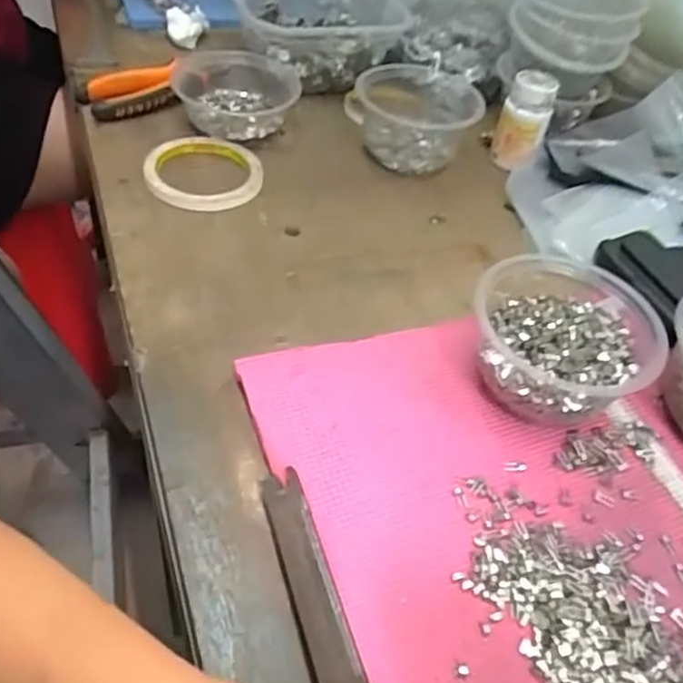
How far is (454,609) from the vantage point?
34.1cm

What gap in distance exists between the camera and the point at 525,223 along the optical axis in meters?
0.592

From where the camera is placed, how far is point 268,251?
53.1 cm

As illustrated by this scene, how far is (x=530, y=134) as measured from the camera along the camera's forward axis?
626 mm

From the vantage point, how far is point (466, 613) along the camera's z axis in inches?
13.41

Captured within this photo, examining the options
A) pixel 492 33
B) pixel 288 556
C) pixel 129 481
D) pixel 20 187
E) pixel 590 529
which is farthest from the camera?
pixel 129 481

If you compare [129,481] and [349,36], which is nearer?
[349,36]

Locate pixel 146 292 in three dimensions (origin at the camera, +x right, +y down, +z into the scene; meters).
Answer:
(-0.137, -0.034, 0.482)

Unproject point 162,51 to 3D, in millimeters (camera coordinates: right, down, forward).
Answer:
(-194, -316, 742)

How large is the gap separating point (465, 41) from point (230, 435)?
1.718 ft

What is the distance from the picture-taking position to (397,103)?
714mm

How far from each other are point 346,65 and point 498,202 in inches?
8.67

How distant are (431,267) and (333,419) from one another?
7.51 inches

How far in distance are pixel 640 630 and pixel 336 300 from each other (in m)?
0.287

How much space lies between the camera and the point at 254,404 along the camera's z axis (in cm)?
41.3

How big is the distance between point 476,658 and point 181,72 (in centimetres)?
58.8

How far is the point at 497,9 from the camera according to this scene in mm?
744

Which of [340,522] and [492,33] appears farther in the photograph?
[492,33]

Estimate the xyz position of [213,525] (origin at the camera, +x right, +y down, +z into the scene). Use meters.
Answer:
(-0.069, 0.099, 0.370)

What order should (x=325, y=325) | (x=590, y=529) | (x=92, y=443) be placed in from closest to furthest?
(x=590, y=529)
(x=325, y=325)
(x=92, y=443)

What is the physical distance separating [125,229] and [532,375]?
0.326 meters

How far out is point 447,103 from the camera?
0.722 metres

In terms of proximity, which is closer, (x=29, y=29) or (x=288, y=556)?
(x=288, y=556)
